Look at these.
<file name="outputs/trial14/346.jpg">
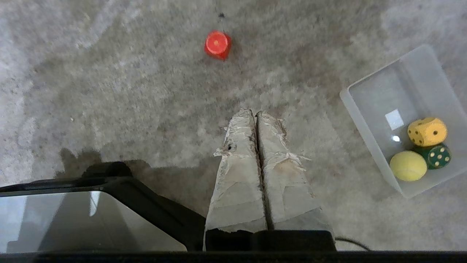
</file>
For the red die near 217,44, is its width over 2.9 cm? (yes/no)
yes
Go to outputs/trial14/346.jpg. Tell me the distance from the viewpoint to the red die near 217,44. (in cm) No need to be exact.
51 cm
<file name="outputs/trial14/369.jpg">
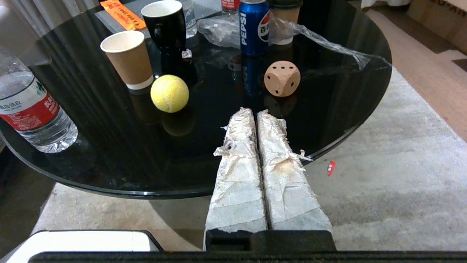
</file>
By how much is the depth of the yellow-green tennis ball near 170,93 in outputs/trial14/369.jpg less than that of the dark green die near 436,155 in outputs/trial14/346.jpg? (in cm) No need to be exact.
10 cm
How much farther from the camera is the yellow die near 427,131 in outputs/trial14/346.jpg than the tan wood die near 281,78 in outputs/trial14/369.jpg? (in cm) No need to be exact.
7 cm
